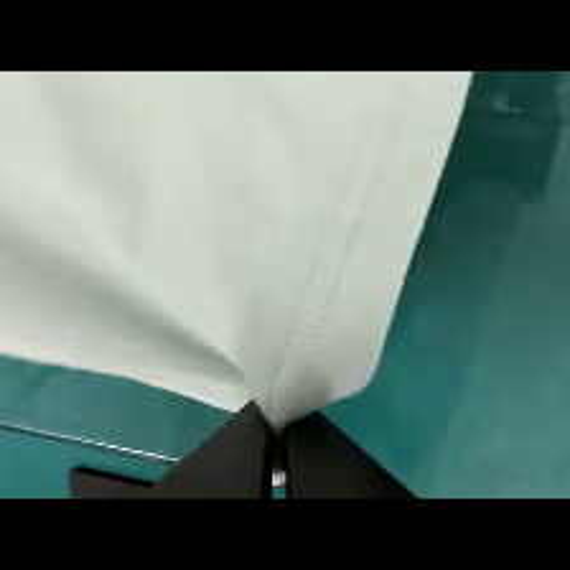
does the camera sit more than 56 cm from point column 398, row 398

No

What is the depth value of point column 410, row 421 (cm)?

24.7 cm

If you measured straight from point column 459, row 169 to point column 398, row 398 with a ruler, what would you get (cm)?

9.9 cm

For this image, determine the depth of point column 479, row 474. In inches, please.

10.0 in

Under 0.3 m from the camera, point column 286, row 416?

Yes

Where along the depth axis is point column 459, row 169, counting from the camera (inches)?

7.3 in

